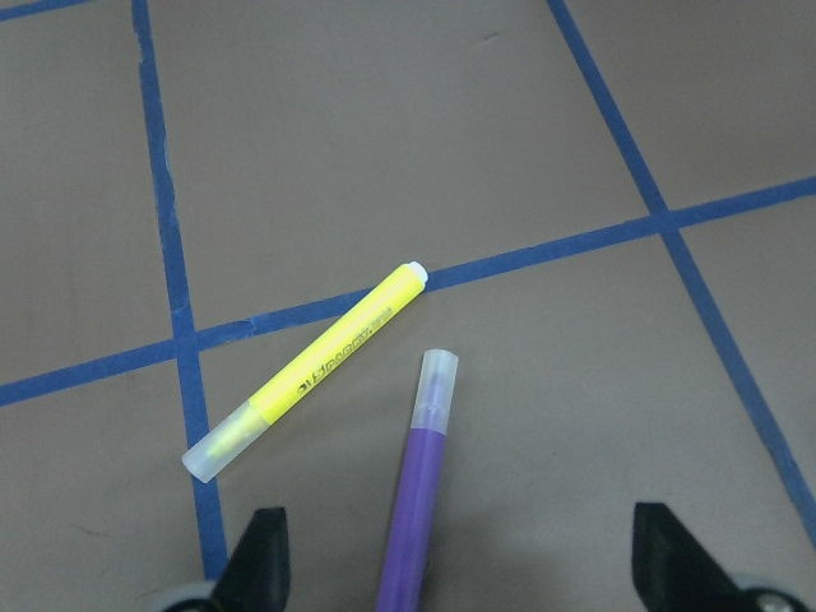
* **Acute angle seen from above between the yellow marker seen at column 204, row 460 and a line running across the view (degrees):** 42°
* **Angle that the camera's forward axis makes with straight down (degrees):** 22°
